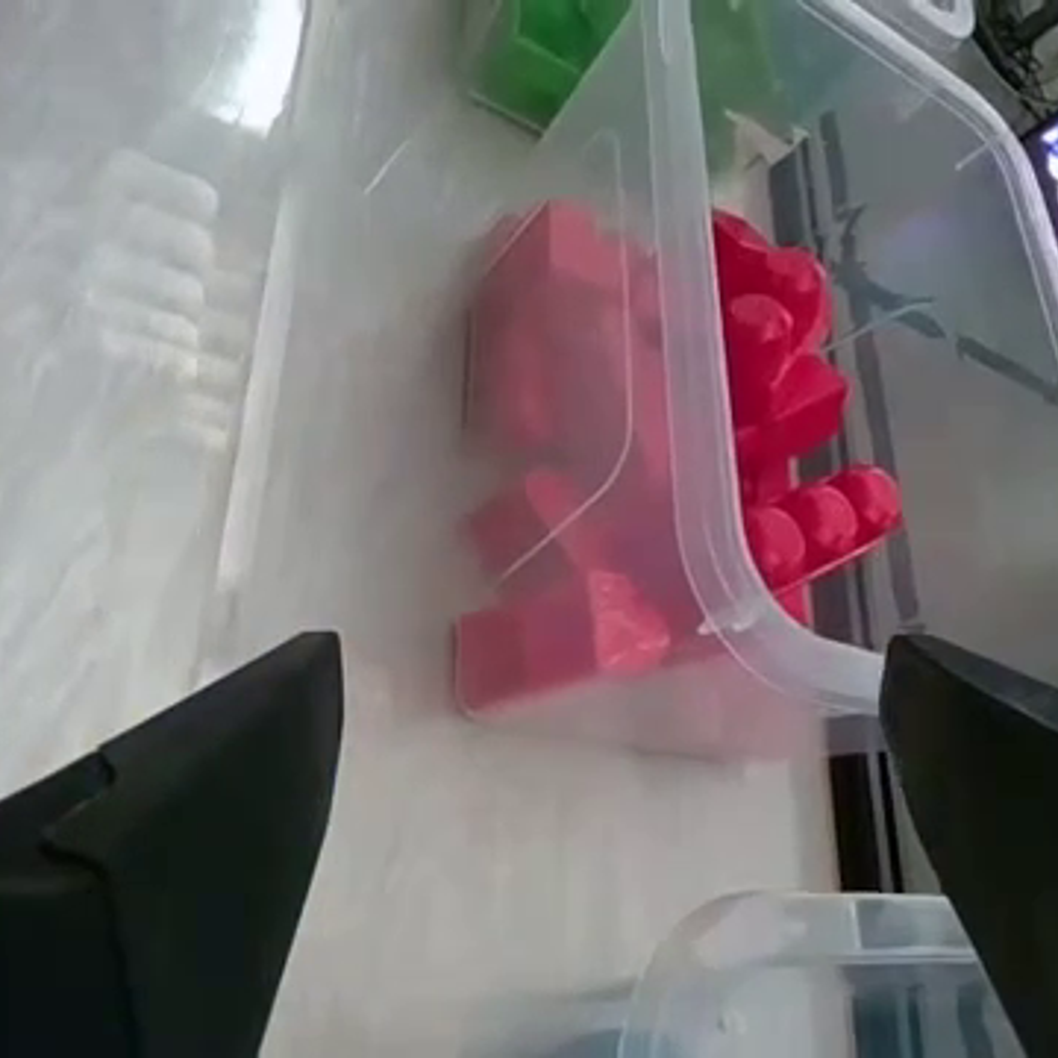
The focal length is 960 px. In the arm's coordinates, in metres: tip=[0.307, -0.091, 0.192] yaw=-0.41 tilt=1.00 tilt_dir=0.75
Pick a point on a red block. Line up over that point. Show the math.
Red block: pixel (580, 633)
Going straight down, the gripper lands at: (173, 904)
Gap right in the picture ~ 0.085 m
Gap up in the picture ~ 0.073 m
Picture right, in the arm's axes = (cos(yaw), sin(yaw)) = (cos(-0.41), sin(-0.41)) = (0.917, -0.399)
Picture up, in the arm's axes = (-sin(yaw), cos(yaw)) = (0.399, 0.917)
Move = gap right * picture right + gap up * picture up = 0.085 * (0.917, -0.399) + 0.073 * (0.399, 0.917) = (0.107, 0.033) m
New position = tip + move = (0.307, -0.091) + (0.107, 0.033) = (0.414, -0.058) m
Distance to move = sqrt(0.107**2 + 0.033**2) = 0.112 m
Already lined up (within 0.02 m)? 0.112 >= 0.02, so no
